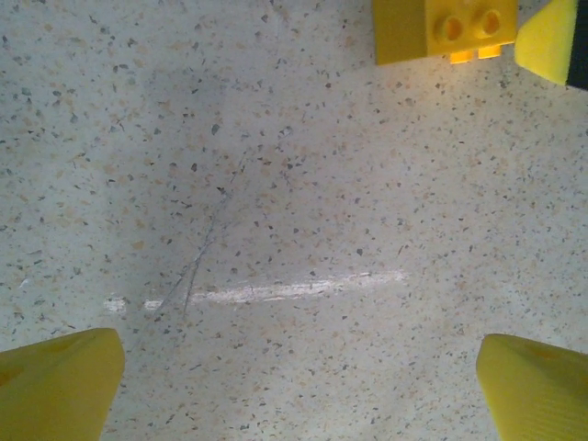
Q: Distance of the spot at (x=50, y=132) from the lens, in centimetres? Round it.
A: 14 centimetres
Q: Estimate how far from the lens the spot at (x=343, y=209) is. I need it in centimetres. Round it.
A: 18 centimetres
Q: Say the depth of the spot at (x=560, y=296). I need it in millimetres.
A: 248 millimetres
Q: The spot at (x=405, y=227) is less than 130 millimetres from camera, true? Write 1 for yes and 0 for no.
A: 0
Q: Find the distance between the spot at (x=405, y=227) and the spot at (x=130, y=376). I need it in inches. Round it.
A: 6 inches
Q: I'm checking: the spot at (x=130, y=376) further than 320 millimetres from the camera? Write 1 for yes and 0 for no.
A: 0
